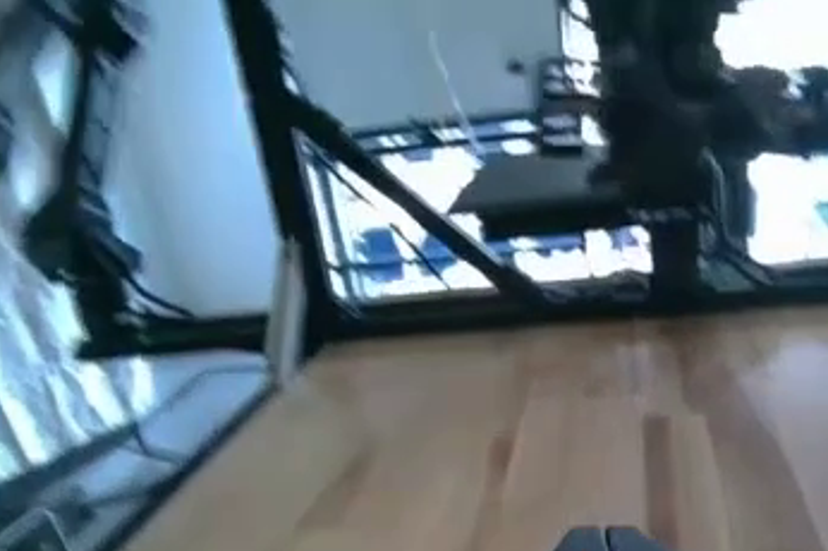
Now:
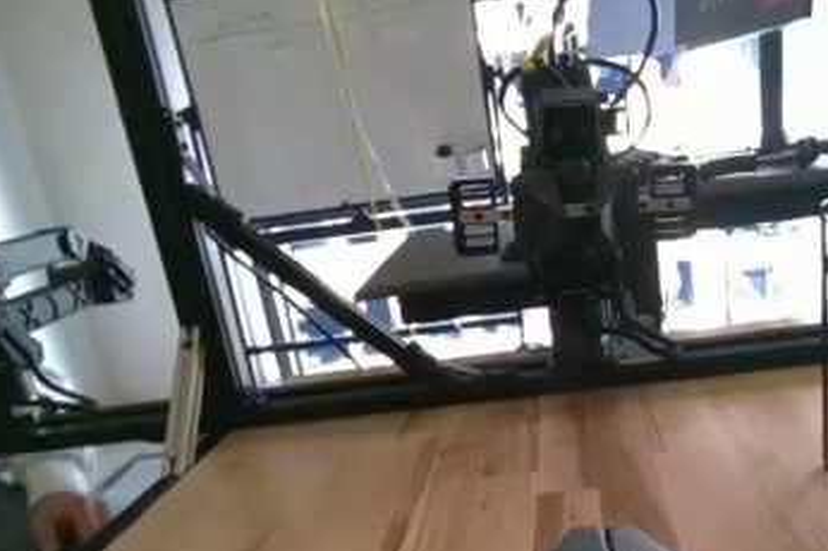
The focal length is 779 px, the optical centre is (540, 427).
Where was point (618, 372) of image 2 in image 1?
[716, 298]
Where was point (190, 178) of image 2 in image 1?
[290, 85]
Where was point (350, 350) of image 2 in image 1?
[440, 269]
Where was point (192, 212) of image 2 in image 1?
[293, 121]
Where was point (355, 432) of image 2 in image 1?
[450, 349]
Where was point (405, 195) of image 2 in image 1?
[474, 111]
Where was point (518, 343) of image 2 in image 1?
[610, 267]
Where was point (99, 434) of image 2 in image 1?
[200, 343]
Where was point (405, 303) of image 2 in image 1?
[490, 221]
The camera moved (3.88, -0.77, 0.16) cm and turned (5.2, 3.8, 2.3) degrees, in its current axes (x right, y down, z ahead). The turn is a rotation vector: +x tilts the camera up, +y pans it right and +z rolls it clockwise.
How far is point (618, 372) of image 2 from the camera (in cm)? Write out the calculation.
In image 1: (716, 298)
Lens distortion: small
Without the rotation = (716, 298) rotated by (-5.2, -3.8, -2.3) degrees = (657, 365)
Shift in x = 657 − 618 = 39 px
Pixels from centre = 657 − 540 = 117 px
Depth = (focal length × move right − pixels from centre × move ahead) / shift = (779 × 3.88 − 117 × 0.16) / 39 = (3022.52 − 18.72) / 39 = 3003.8 / 39 = 77.0 cm
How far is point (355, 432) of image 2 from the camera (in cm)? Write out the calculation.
In image 1: (450, 349)
Lens distortion: small
Without the rotation = (450, 349) rotated by (-5.2, -3.8, -2.3) degrees = (396, 424)
Shift in x = 396 − 355 = 41 px
Pixels from centre = 396 − 540 = -144 px
Depth = (focal length × move right − pixels from centre × move ahead) / shift = (779 × 3.88 − (-144) × 0.16) / 41 = (3022.52 − (-23.04)) / 41 = 3045.56 / 41 = 74.3 cm
